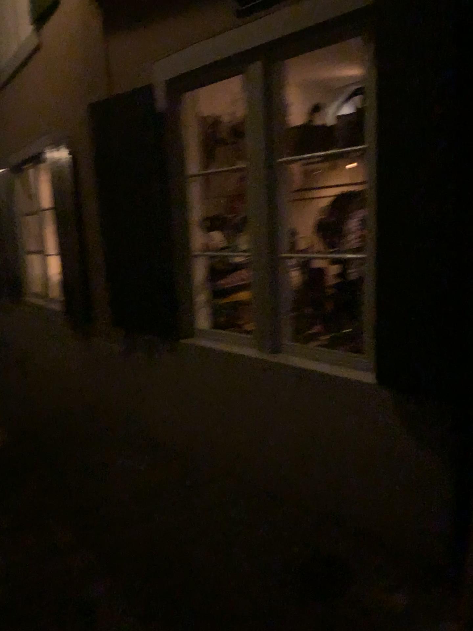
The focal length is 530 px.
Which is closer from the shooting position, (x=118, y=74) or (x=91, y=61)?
(x=118, y=74)

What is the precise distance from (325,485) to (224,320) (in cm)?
128

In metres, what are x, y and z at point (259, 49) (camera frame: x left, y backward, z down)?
(-0.11, -2.58, -1.27)

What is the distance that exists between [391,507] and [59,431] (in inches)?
105

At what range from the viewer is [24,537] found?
8.78 feet

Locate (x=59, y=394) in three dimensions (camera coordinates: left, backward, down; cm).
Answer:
(163, -486, 79)

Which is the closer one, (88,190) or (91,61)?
(91,61)

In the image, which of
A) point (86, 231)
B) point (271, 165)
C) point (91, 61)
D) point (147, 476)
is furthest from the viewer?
point (86, 231)

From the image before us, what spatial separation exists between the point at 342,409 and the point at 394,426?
275 millimetres

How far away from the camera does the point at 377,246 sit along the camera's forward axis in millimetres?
2174

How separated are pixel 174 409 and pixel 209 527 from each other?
98cm

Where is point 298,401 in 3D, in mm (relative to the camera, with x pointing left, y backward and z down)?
(-319, -2680, 475)

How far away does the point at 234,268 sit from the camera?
11.2ft

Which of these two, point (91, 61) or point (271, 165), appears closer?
point (271, 165)

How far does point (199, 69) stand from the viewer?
9.50 feet

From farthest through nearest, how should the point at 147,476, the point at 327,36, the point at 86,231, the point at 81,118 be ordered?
the point at 86,231, the point at 81,118, the point at 147,476, the point at 327,36

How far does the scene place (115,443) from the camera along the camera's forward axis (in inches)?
146

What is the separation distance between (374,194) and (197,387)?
1.66m

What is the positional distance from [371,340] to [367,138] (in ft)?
2.84

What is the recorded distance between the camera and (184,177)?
3.15 metres

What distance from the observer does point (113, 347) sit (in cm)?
408

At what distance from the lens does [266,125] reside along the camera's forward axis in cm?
265

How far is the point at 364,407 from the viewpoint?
2.38 meters
